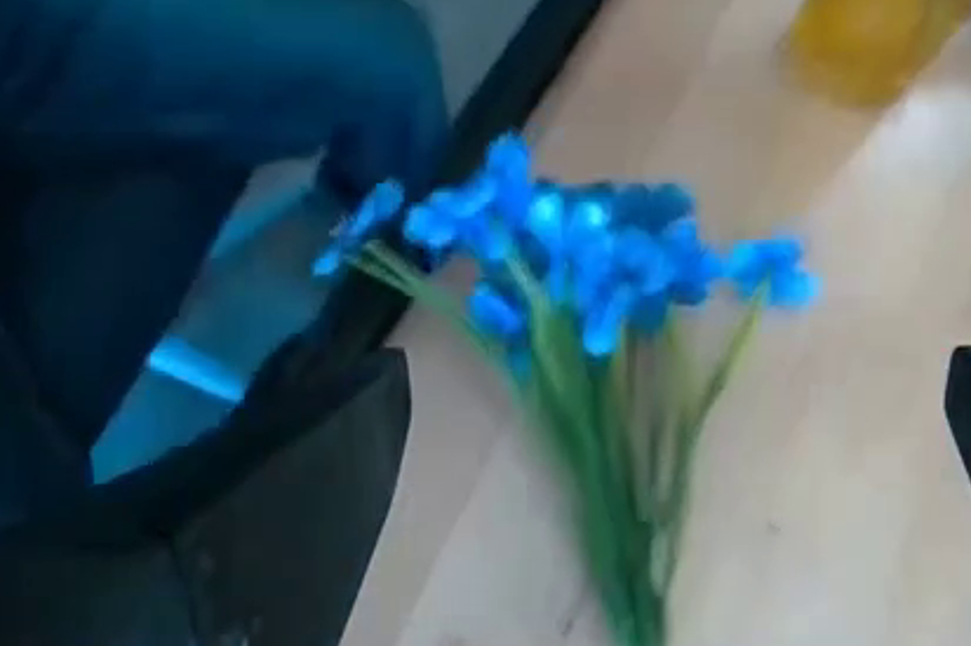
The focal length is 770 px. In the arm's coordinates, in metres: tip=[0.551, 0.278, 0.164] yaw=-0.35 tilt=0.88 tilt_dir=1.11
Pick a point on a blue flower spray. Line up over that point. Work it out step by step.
Blue flower spray: at (584, 292)
Going straight down, the gripper lands at: (564, 561)
Error right in the image ≈ -0.001 m
Error up in the image ≈ 0.073 m
Image right, in the arm's axes = (cos(yaw), sin(yaw)) = (cos(-0.35), sin(-0.35)) = (0.939, -0.343)
Image up, in the arm's axes = (-sin(yaw), cos(yaw)) = (0.343, 0.939)
Move = error right × image right + error up × image up = -0.001 × (0.939, -0.343) + 0.073 × (0.343, 0.939) = (0.024, 0.069) m
Goal = tip + move = (0.551, 0.278) + (0.024, 0.069) = (0.575, 0.347) m
Length of the move = √(0.024² + 0.069²) = 0.073 m
Lined up already (within 0.02 m)? 0.073 ≥ 0.02, so no
